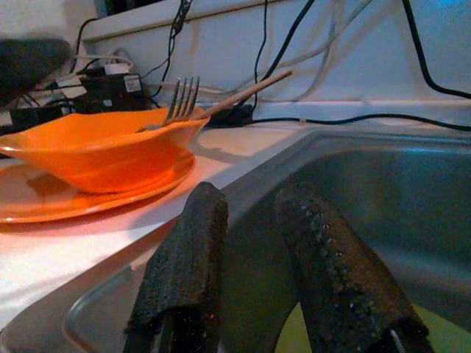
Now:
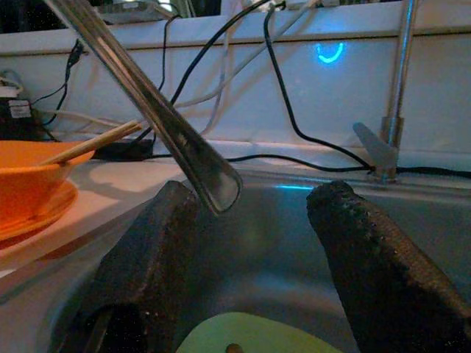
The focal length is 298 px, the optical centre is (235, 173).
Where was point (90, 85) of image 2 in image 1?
[190, 54]
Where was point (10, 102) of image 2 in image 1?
[125, 77]
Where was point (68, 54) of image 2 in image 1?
[170, 25]
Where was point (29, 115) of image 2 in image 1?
[140, 88]
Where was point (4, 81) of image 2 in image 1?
[117, 59]
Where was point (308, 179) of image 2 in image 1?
[440, 140]
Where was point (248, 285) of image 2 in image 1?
hidden
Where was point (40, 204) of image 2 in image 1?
[169, 167]
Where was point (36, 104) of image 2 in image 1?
[144, 78]
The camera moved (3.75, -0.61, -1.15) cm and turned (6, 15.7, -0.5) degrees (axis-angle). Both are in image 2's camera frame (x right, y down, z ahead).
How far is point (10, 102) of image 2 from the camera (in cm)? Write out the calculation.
In image 1: (125, 77)
Lens distortion: small
With the camera's turn undone = (125, 77) rotated by (-6, -15.7, 0.5) degrees = (25, 97)
Parallax in x = 25 - 10 = 15 px
Pixels from centre = 25 - 235 = -210 px
Depth = (focal length * move right - pixels from centre * move ahead) / parallax = (298 * 3.75 - (-210) * (-1.15)) / 15 = (1117.5 - 241.5) / 15 = 876 / 15 = 58.4 cm
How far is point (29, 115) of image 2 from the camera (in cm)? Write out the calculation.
In image 1: (140, 88)
Lens distortion: small
With the camera's turn undone = (140, 88) rotated by (-6, -15.7, 0.5) degrees = (44, 111)
Parallax in x = 44 - 29 = 15 px
Pixels from centre = 44 - 235 = -191 px
Depth = (focal length * move right - pixels from centre * move ahead) / parallax = (298 * 3.75 - (-191) * (-1.15)) / 15 = (1117.5 - 219.65) / 15 = 897.85 / 15 = 59.9 cm
